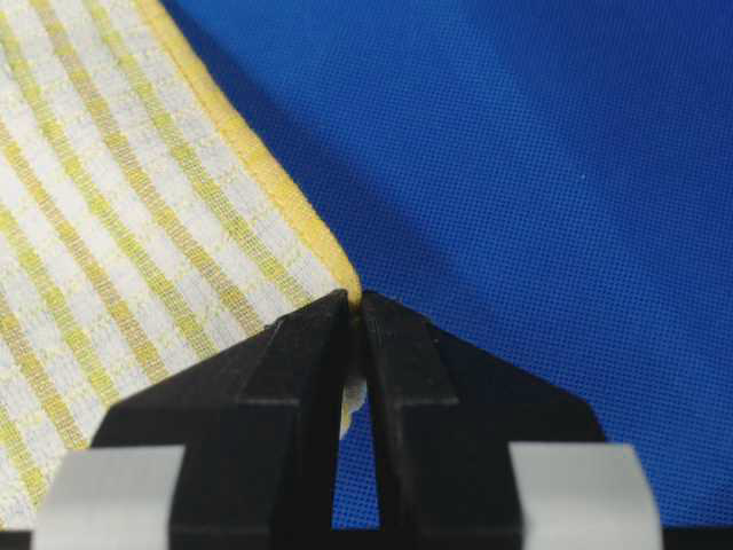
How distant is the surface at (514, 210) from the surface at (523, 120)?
2.8 cm.
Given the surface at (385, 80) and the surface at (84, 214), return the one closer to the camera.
The surface at (84, 214).
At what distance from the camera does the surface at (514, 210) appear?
20.5 cm.
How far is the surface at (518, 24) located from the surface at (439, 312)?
9.3 cm.
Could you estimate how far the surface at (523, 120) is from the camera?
21.3 cm.
